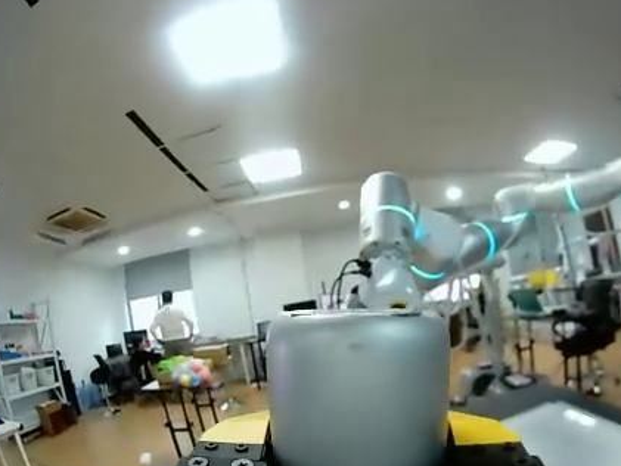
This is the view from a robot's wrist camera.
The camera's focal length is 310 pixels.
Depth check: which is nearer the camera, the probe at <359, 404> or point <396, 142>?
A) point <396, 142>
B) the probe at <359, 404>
B
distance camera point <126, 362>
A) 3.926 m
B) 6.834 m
A
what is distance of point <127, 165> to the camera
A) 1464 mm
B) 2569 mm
B
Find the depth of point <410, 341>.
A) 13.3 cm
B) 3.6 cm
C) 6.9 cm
C
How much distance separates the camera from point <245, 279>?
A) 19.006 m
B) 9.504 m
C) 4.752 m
C
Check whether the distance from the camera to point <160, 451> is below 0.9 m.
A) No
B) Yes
A
